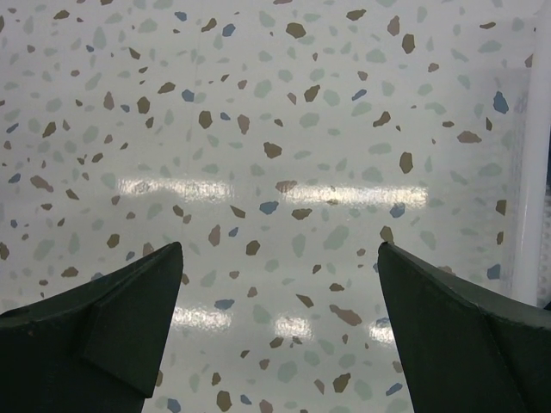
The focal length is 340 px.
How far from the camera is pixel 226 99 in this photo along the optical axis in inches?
13.58

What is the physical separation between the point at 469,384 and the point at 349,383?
0.255 meters

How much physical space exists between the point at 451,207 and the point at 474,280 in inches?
2.68

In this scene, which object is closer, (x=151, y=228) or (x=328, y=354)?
(x=328, y=354)

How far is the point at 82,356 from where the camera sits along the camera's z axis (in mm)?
75

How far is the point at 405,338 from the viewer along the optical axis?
116 mm

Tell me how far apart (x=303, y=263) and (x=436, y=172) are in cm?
15.0

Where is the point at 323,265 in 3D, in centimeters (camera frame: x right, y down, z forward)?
(3.8, 5.0, 31.7)

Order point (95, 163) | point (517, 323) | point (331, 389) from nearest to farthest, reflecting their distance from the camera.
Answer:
point (517, 323), point (331, 389), point (95, 163)

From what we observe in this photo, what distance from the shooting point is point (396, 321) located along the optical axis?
4.95 inches

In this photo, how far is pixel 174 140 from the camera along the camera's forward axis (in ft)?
1.140

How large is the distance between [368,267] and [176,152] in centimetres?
22.2

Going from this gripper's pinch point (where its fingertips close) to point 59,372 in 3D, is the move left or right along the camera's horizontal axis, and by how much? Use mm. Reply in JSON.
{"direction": "left", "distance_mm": 44}

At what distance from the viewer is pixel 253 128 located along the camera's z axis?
338mm

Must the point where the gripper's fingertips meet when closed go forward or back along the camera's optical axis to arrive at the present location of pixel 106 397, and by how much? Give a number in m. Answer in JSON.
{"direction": "back", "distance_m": 0.063}

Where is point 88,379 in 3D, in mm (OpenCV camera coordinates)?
(-45, 39, 78)

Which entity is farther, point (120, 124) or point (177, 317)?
point (120, 124)

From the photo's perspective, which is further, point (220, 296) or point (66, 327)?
point (220, 296)

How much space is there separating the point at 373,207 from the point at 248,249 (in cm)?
12.4

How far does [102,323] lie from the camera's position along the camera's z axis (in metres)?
0.083

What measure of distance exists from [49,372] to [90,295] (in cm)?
2.4

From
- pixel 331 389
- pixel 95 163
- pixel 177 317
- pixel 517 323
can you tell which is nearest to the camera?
pixel 517 323

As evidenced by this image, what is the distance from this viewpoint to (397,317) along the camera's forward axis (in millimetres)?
125

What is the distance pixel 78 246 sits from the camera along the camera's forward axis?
349 millimetres

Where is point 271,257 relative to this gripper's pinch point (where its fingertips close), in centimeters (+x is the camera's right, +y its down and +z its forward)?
(-0.9, 2.6, 17.4)

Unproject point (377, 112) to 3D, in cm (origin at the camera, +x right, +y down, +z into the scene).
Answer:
(9.1, -9.6, 32.5)

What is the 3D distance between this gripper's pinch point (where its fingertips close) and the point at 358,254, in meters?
0.181
